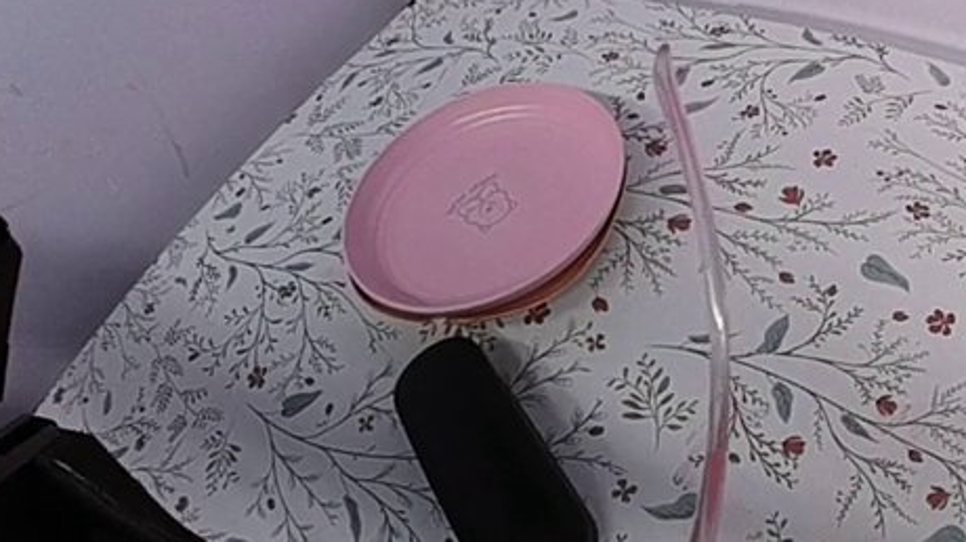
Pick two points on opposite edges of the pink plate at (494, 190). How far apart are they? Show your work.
Real span ≈ 19.5 cm
Opposite edges: (349, 267), (618, 132)
Span in pixels = √((618 − 349)² + (267 − 132)²) = 301 px
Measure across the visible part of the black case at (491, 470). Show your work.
Real span ≈ 6.1 cm
Opposite edges: (439, 503), (542, 439)
Span in pixels = √((542 − 439)² + (503 − 439)²) = 121 px
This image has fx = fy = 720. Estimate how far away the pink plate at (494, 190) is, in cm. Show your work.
Distance from the camera = focal length × real span / span in pixels = 720 × 19.5 / 301 = 46.6 cm
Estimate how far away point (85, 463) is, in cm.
17.4
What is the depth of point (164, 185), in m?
0.66
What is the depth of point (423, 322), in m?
0.46
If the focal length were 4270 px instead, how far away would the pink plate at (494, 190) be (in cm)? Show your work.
Distance from the camera = focal length × real span / span in pixels = 4270 × 19.5 / 301 = 276.6 cm
